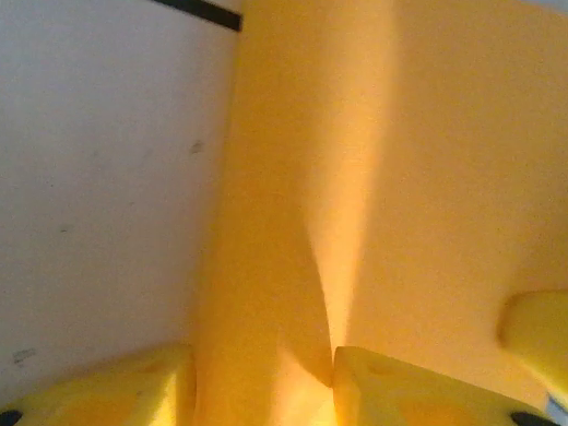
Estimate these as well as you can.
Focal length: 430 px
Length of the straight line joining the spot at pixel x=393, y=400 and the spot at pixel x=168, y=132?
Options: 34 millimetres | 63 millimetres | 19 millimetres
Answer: 63 millimetres
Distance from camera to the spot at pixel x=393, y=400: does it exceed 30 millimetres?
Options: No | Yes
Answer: Yes
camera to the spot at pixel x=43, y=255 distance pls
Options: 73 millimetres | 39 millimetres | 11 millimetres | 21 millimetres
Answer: 73 millimetres
